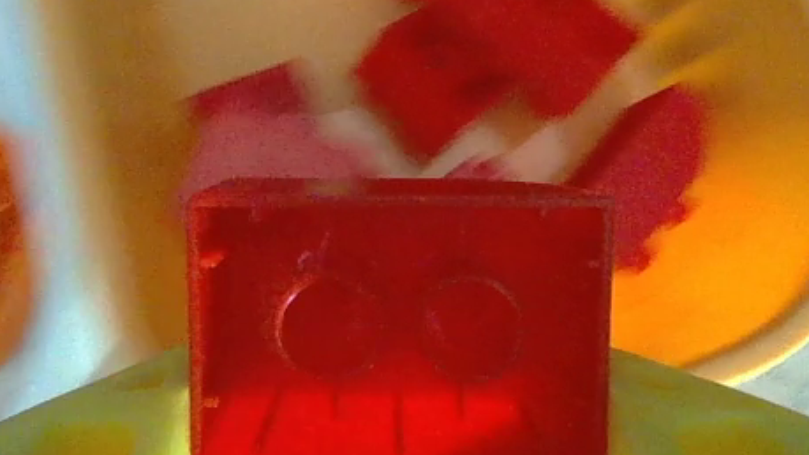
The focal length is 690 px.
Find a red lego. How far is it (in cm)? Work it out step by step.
Pixel: (392, 323)
Edge pixels: (191, 325), (607, 325)
Span in the image = 607 - 191 = 416 px
Actual span ≈ 4.4 cm
Distance = focal length * actual span / span in the image = 690 * 4.4 / 416 = 7.3 cm
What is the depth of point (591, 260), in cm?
7.5
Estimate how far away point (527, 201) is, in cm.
7.5
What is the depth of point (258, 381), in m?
0.073
